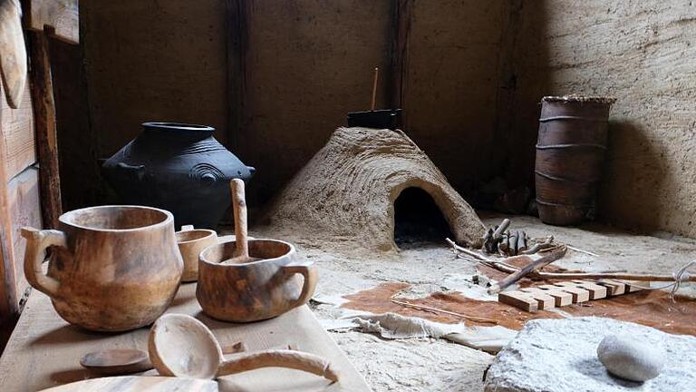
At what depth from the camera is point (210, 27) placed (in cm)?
488

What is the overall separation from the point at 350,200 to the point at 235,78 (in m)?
1.88

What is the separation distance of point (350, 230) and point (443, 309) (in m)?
1.31

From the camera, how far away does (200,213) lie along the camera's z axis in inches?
139

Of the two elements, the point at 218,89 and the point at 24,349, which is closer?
the point at 24,349

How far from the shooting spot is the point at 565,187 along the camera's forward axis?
4520 millimetres

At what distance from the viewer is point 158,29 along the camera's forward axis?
477cm

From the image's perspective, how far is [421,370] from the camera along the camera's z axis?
190 cm

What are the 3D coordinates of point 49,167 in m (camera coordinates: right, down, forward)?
(-1.00, -0.10, 1.79)

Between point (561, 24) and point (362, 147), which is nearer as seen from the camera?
point (362, 147)

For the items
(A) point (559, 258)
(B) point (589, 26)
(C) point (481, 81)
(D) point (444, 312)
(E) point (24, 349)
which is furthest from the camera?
(C) point (481, 81)

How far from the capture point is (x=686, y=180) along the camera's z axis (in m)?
3.96

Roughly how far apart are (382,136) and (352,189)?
1.71 feet

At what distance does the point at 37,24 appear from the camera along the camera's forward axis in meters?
1.46

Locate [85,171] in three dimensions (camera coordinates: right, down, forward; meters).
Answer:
(-2.31, -0.22, 4.72)

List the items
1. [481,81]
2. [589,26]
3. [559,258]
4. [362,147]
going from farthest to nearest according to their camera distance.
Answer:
[481,81] → [589,26] → [362,147] → [559,258]

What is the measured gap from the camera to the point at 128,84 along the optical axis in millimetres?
4758

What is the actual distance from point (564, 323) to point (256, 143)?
3.79m

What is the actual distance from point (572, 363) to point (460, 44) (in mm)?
4549

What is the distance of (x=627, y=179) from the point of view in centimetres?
446

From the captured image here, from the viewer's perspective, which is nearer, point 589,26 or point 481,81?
point 589,26

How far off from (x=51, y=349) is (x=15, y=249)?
575mm

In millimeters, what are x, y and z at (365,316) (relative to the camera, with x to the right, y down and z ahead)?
(77, 524, 2334)
